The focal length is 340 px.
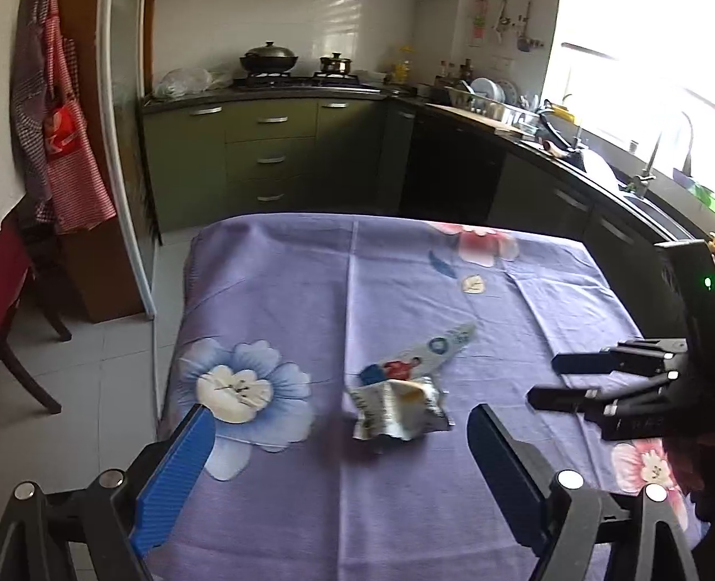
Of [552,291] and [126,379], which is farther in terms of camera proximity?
[126,379]

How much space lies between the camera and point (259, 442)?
23.8 cm

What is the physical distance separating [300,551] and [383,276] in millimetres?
323

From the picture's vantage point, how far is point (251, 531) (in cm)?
18.2

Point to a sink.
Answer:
(644, 193)

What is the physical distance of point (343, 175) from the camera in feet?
6.188

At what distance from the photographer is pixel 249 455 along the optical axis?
0.228 m

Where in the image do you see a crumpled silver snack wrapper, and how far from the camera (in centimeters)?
[399,410], 25.2 centimeters

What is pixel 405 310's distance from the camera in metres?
0.383

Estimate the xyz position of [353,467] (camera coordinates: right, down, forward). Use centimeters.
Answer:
(-0.2, 13.2, 23.3)

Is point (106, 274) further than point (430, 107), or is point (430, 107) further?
point (430, 107)

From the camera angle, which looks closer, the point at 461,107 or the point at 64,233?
the point at 64,233

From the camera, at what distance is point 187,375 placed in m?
0.273

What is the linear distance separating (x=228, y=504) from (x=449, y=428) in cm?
17.9

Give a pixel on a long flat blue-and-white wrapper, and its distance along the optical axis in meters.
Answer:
(421, 352), 0.306 meters

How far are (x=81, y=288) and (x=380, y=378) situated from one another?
53.73 inches

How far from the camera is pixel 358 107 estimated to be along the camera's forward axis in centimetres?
166.4

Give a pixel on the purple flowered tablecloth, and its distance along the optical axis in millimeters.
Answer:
[399,538], 192 millimeters

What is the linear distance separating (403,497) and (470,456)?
0.226 ft

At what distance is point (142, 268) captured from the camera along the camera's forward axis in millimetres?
1128

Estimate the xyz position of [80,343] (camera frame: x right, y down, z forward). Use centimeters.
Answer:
(-114.8, 19.7, 106.9)
